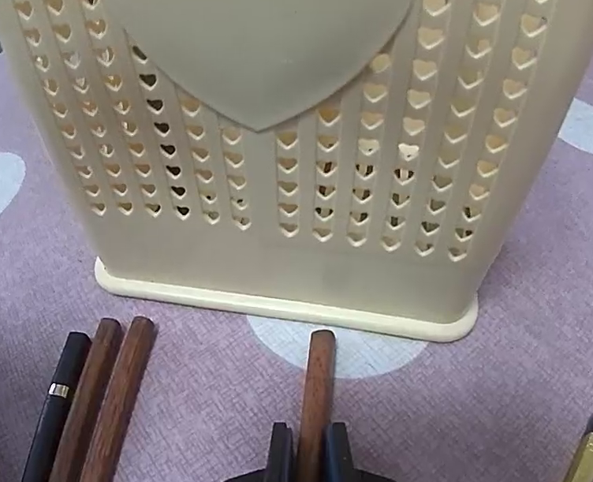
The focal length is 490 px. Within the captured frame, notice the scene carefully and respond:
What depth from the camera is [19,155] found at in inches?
9.06

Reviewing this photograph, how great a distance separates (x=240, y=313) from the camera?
6.16 inches

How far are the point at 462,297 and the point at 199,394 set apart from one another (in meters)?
0.083

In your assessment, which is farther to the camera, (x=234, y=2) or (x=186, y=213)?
(x=186, y=213)

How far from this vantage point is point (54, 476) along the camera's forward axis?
111mm

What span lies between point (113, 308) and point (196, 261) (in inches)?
1.53

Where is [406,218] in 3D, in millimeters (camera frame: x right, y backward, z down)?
(27, -118, -6)

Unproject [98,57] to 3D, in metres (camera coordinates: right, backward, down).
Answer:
(-0.043, -0.097, -0.042)

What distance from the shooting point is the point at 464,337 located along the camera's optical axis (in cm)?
14.9

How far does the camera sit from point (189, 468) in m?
0.120

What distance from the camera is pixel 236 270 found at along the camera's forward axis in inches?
5.74

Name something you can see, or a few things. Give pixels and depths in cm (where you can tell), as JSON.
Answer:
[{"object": "gold band", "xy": [59, 390]}, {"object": "cream utensil holder", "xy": [293, 42], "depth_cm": 8.7}]

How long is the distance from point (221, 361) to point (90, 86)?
8.8 cm

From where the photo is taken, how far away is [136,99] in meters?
0.104

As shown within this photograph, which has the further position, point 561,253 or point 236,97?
point 561,253

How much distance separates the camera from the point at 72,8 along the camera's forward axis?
3.41 inches

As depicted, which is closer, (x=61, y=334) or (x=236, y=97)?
(x=236, y=97)

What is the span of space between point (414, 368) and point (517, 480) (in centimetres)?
4.7
